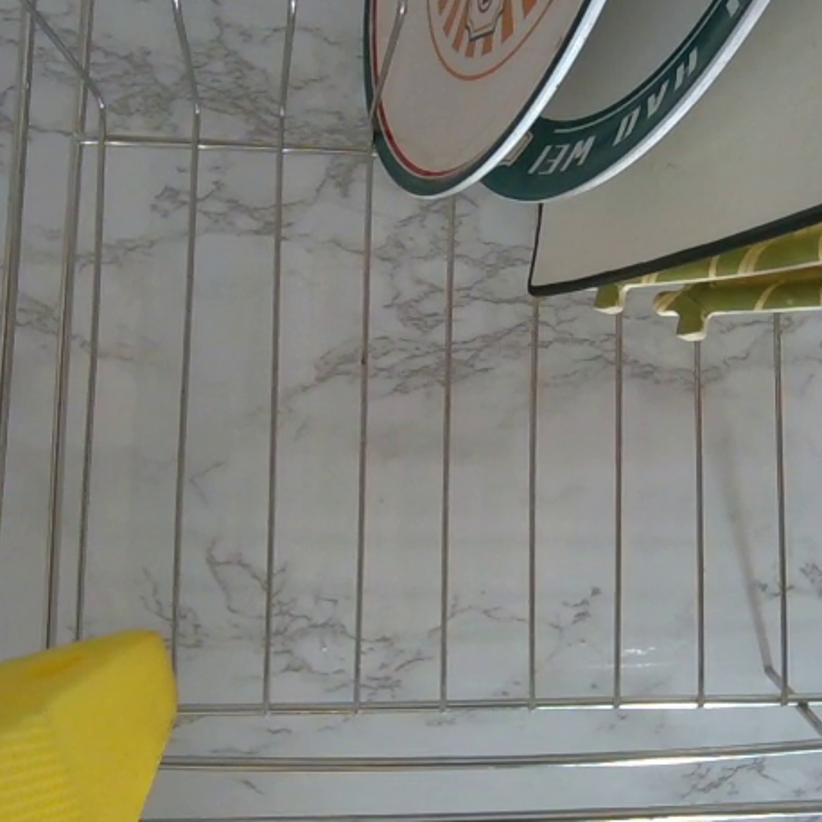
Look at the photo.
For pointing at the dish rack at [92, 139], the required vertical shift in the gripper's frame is up.
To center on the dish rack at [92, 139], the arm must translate left.
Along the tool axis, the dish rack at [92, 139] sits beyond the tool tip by 213 millimeters.
